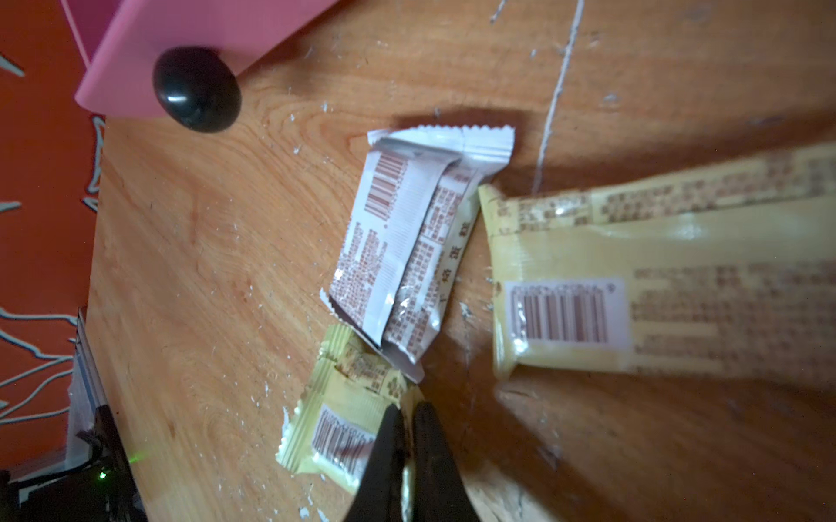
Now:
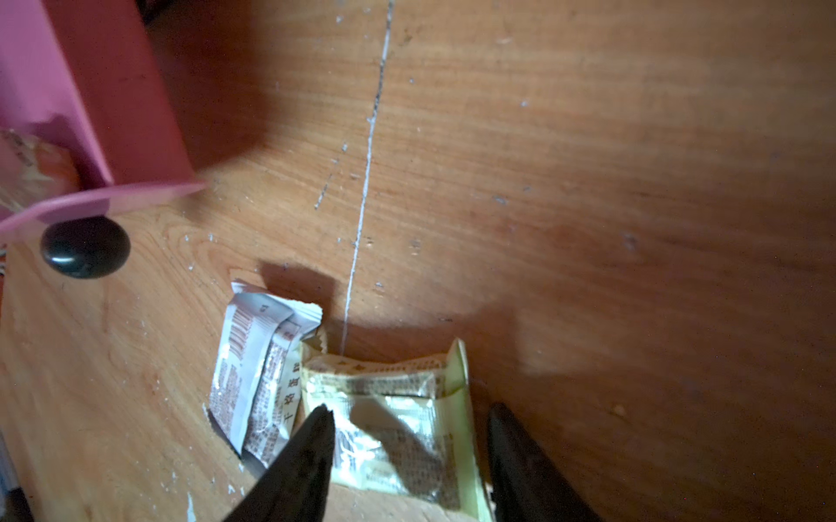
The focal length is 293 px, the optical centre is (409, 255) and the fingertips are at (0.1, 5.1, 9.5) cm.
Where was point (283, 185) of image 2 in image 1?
[437, 7]
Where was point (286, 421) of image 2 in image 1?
[440, 305]
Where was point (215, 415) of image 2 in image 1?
[339, 300]
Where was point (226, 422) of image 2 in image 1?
[358, 303]
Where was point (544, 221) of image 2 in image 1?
out of view
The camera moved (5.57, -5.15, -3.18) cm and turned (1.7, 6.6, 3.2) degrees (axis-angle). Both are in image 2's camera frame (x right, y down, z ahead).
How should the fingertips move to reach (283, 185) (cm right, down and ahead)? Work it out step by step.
Match in image 1: (437, 7)
Lens distortion: small
Without the rotation = (437, 7) rotated by (-1.7, -6.6, -3.2) degrees = (390, 22)
Parallax in y = 22 - 185 = -163 px
Pixels from centre = 22 - 255 = -233 px
Depth = (focal length × move down - pixels from centre × move ahead) / parallax = (293 × (-5.15) - (-233) × (-3.18)) / (-163) = (-1508.95 - 740.94) / (-163) = -2249.89 / (-163) = 13.8 cm
Right of the camera ≈ -5.9 cm
Down from the camera ≈ -3.1 cm
Offset = (right, down, depth) - fingertips = (-5.9, -3.1, 13.8) - (0.1, 5.1, 9.5) = (-6.0, -8.2, 4.3) cm
Is that point where the fingertips would close? no
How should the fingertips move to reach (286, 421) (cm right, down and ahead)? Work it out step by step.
Match in image 1: (440, 305)
Lens distortion: small
Without the rotation = (440, 305) rotated by (-1.7, -6.6, -3.2) degrees = (409, 313)
Parallax in x = 409 - 286 = 123 px
Pixels from centre = 409 - 409 = 0 px
Depth = (focal length × move right - pixels from centre × move ahead) / parallax = (293 × 5.57 - 0 × (-3.18)) / 123 = (1632.01 - 0) / 123 = 1632.01 / 123 = 13.3 cm
Right of the camera ≈ -5.6 cm
Down from the camera ≈ 7.1 cm
Offset = (right, down, depth) - fingertips = (-5.6, 7.1, 13.3) - (0.1, 5.1, 9.5) = (-5.7, 2.0, 3.8) cm
Is that point where the fingertips would close? no
